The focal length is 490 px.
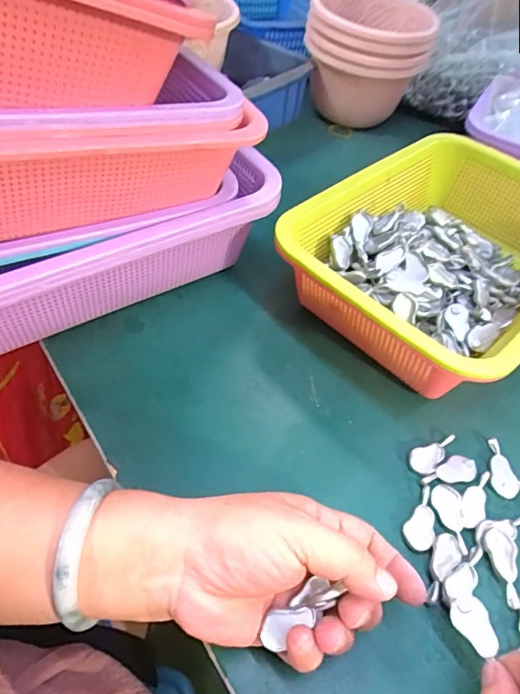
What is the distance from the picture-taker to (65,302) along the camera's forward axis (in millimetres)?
331

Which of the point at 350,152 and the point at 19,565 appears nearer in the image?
the point at 19,565

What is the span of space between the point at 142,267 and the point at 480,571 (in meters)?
0.293

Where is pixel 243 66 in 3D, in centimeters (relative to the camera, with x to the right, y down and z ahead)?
(-2.3, -39.5, 67.8)

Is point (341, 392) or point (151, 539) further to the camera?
point (341, 392)

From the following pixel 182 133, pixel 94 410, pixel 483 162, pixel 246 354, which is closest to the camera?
pixel 182 133

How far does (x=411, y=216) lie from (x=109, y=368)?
0.949 ft

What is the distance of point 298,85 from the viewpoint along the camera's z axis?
1.962 ft

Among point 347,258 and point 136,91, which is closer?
point 136,91

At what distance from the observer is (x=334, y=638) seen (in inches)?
9.01

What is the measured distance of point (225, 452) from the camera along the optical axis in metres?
0.331

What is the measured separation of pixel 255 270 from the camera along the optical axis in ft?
1.476

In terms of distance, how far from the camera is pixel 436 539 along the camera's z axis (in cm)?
29.8

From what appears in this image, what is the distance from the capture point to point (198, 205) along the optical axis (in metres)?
0.356

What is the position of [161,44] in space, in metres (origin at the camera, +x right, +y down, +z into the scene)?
(-0.053, -0.164, 0.261)

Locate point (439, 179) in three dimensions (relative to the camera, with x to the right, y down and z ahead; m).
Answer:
(0.184, -0.171, 0.495)

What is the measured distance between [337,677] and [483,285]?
29.0cm

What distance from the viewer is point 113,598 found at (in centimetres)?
22.5

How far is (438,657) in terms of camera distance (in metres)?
0.265

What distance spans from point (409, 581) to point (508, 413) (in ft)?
0.570

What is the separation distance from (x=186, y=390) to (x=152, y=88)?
0.204 metres

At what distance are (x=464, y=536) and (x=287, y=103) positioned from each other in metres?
0.528

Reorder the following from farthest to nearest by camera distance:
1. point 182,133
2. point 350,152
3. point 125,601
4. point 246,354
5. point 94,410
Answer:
point 350,152, point 246,354, point 94,410, point 182,133, point 125,601
